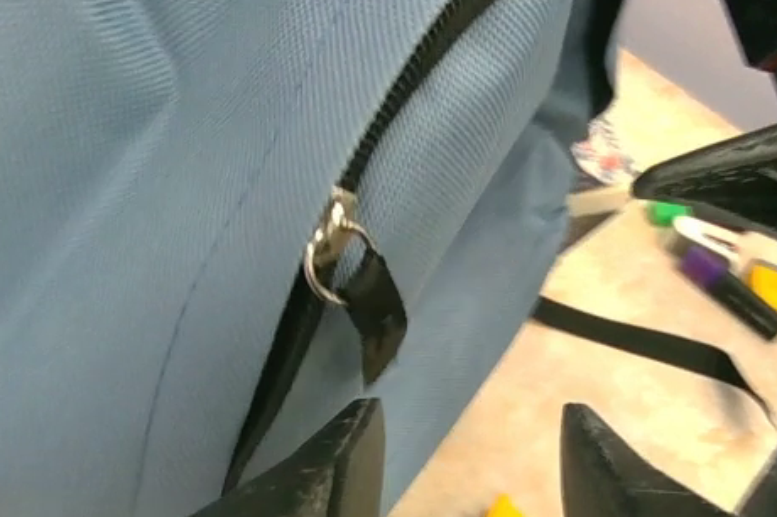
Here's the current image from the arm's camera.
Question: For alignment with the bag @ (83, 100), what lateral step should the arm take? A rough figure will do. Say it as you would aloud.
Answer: Eight centimetres left.

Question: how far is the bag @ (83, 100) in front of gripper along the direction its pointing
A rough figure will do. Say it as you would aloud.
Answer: Five centimetres.

